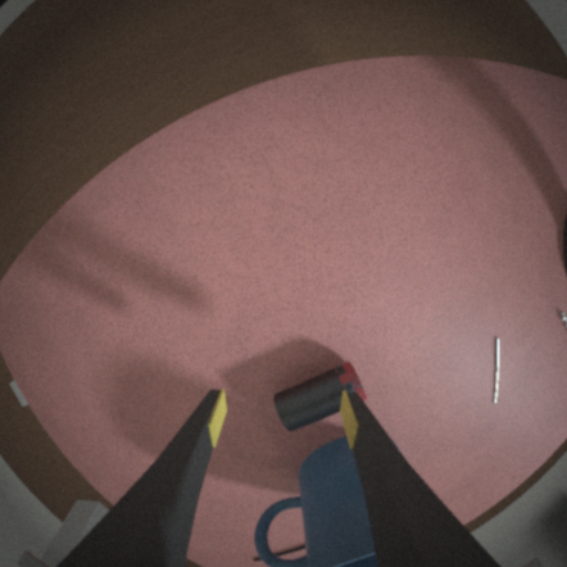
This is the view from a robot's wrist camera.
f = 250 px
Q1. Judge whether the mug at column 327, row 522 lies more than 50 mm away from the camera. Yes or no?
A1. yes

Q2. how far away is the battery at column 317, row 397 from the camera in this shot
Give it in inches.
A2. ~5.0 in

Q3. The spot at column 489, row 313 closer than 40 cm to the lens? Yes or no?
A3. yes

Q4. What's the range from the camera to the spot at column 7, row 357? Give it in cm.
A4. ~14.4 cm

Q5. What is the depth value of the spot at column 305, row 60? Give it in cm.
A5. ~85.9 cm

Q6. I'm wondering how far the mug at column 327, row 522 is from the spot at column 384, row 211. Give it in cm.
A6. ~18.5 cm

